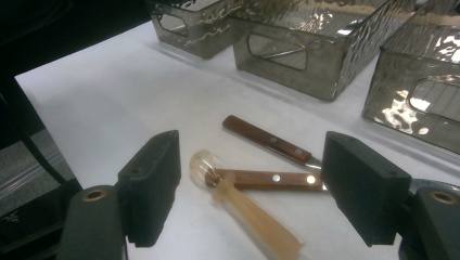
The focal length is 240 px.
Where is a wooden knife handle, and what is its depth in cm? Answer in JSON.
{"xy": [233, 124], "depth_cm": 25.2}
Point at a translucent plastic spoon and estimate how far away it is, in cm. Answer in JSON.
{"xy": [278, 241], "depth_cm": 16.2}
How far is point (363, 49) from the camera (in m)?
0.266
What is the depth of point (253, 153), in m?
0.233
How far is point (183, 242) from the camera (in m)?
0.180
